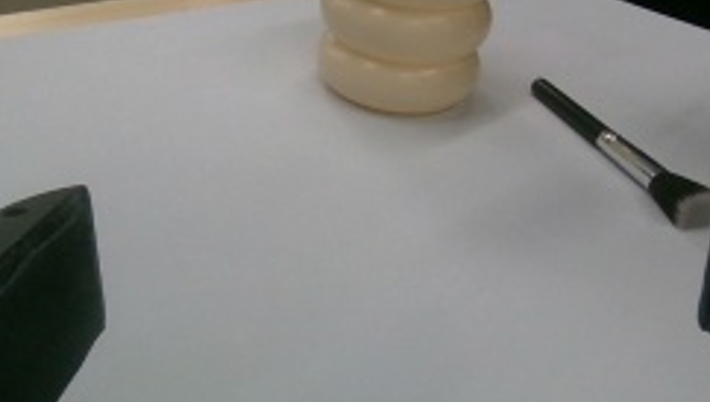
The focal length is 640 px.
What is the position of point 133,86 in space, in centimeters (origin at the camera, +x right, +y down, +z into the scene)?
(-13.1, -6.8, 36.9)

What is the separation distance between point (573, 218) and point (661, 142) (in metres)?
0.12

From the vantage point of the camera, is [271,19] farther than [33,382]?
Yes

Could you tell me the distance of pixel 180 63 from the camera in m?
0.40

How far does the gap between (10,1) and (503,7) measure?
128.6 centimetres

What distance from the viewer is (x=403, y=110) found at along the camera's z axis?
1.209ft

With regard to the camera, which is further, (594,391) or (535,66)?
(535,66)

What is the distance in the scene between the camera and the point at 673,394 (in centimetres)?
22.9

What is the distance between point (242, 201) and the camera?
0.29 m

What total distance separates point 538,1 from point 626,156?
298 mm

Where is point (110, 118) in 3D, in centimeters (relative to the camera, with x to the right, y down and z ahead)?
(-13.3, -4.5, 33.8)

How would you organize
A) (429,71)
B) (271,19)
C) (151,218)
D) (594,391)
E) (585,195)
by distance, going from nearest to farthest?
1. (594,391)
2. (151,218)
3. (585,195)
4. (429,71)
5. (271,19)

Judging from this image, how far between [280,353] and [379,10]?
0.656ft

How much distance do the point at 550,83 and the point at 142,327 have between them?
0.30 metres

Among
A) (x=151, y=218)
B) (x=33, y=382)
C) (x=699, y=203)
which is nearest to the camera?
(x=33, y=382)

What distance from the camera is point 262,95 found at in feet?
1.24

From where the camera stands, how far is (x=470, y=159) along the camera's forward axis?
1.134 ft

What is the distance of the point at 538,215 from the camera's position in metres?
0.31

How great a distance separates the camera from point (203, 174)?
30.6 cm

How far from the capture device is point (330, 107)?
14.79 inches

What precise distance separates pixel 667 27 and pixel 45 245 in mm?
608

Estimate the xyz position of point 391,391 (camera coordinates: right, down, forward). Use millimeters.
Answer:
(12, 63, 216)

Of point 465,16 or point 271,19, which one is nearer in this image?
point 465,16
